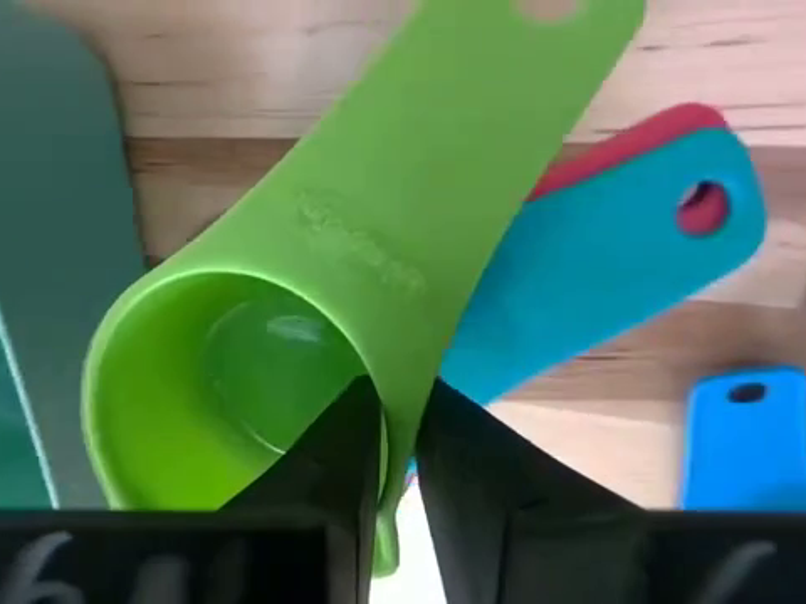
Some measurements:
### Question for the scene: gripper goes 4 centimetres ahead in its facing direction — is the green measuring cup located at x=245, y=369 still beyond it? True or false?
False.

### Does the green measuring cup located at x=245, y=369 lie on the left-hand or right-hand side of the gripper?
Left.

